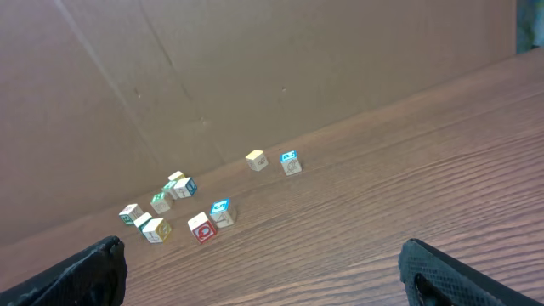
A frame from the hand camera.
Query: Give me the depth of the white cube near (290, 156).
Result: The white cube near (290, 156) lies at roughly 19.1 inches from the camera.
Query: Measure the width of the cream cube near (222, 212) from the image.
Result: The cream cube near (222, 212) measures 1.4 inches across.
